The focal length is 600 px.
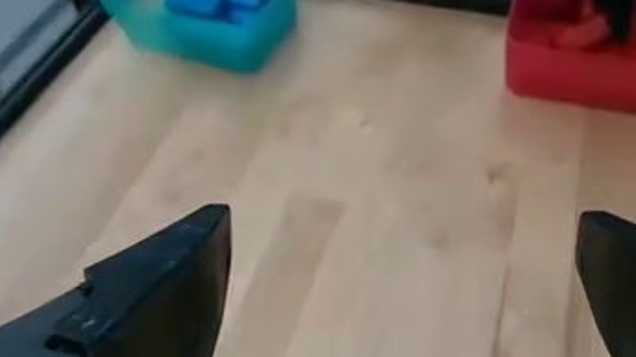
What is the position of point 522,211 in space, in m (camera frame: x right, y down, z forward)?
(0.173, 0.028, 0.498)

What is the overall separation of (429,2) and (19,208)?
47.3cm

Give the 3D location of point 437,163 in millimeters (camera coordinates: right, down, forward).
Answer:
(109, -14, 538)

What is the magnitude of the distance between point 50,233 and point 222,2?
0.277m

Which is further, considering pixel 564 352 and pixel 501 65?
pixel 501 65

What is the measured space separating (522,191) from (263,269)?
0.229 m

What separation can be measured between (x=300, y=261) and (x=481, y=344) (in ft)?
0.504

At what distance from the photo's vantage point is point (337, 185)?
0.535 meters

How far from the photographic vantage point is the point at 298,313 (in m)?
0.464

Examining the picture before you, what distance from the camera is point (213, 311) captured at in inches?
3.83

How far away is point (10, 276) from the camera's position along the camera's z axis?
20.18 inches

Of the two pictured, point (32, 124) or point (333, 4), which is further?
point (333, 4)

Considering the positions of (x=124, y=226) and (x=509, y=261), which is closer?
(x=509, y=261)

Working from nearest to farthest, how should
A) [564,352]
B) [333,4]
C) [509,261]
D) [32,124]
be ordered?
[564,352], [509,261], [32,124], [333,4]

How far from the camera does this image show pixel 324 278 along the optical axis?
481 mm

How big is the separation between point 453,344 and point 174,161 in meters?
0.302

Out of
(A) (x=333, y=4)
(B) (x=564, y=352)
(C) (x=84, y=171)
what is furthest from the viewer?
(A) (x=333, y=4)

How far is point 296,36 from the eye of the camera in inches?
26.30

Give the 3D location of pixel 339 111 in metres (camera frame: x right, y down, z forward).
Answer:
(0.022, -0.066, 0.590)

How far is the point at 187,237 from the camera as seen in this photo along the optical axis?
9.4 cm

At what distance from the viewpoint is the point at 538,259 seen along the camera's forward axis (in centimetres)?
46.9

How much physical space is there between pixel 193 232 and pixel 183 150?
0.495 metres

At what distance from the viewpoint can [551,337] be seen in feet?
1.414
